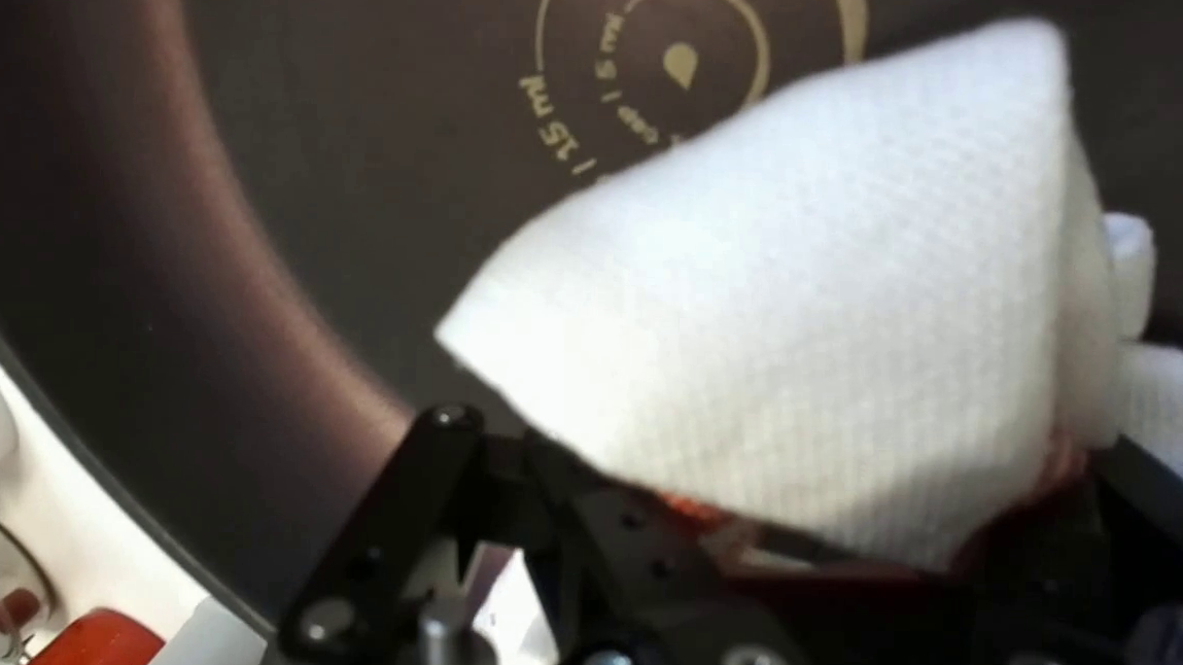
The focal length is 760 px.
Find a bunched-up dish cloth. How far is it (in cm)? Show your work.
Position in the image: (815, 301)
Edges: (592, 463), (1100, 208)
Apparent span = √((1100 − 592)² + (463 − 208)²) = 568 px
Physical span ≈ 8.4 cm
Distance from the camera = focal length × physical span / apparent span = 760 × 8.4 / 568 = 11.2 cm
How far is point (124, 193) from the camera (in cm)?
21.7
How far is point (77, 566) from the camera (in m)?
0.376
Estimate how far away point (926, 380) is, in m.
0.106
